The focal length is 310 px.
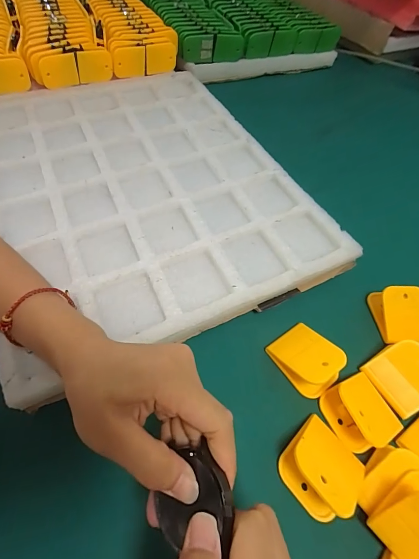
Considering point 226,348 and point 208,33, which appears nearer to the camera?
point 226,348

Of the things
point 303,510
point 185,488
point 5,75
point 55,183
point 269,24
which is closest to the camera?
point 185,488

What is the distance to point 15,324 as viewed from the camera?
0.722 ft

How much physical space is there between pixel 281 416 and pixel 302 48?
2.261 feet

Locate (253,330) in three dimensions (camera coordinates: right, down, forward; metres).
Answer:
(0.041, 0.046, 0.319)

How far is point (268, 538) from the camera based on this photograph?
16.5cm

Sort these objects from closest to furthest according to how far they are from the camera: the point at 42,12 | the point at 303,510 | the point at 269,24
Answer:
1. the point at 303,510
2. the point at 42,12
3. the point at 269,24

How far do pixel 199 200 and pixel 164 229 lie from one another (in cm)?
6.1

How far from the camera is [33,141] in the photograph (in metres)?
0.369

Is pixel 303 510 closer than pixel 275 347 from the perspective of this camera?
Yes

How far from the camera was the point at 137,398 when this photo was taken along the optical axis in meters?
0.174

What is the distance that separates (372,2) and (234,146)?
1.868 feet

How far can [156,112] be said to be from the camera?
0.436 metres

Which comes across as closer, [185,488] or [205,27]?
[185,488]

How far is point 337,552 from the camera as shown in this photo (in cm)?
24.8

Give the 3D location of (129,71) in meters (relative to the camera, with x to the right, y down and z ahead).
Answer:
(-0.138, -0.358, 0.467)

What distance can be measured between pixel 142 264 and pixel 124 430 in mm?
161

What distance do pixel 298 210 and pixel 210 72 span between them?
1.288 ft

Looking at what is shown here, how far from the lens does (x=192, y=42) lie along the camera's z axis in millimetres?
509

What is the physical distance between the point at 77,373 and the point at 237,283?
6.50 inches

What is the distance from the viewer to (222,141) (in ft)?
1.404

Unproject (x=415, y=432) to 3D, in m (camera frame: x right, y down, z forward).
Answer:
(0.167, 0.121, 0.294)

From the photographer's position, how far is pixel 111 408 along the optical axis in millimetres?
174
